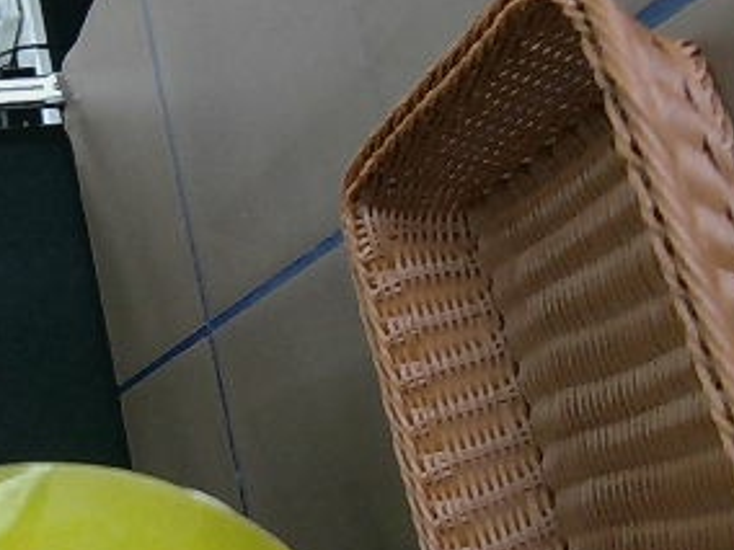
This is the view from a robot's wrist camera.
Query: what is distance between the point at [231, 458] and the point at [189, 295]
Report lengths in cm. Number only.
Result: 16.0
Query: the depth at the point at [189, 295]? Report lengths in cm. Number only.
Result: 111.5
Query: am i right that the point at [27, 218] is further from camera than the point at [189, 264]
Reply YES or NO.
Result: YES
